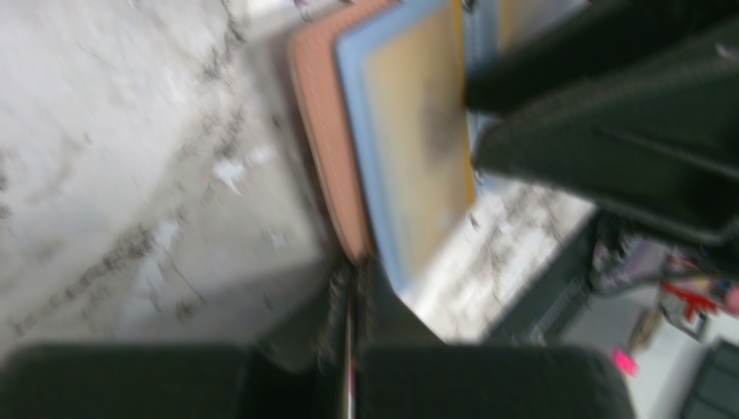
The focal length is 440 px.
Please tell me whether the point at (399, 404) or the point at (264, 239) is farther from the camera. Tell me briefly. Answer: The point at (264, 239) is farther.
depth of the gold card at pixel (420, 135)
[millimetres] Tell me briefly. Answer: Somewhere near 145 mm.
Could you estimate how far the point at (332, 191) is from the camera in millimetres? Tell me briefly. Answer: It's 122 mm away.
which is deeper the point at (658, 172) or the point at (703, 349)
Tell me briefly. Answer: The more distant is the point at (703, 349).
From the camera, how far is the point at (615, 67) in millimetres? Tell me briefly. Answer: 146 mm or so.
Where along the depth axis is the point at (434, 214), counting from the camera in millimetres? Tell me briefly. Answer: Around 169 mm.
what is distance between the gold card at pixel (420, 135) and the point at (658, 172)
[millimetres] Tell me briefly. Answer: I get 75 mm.
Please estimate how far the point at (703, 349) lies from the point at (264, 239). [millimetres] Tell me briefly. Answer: The distance is about 2943 mm.
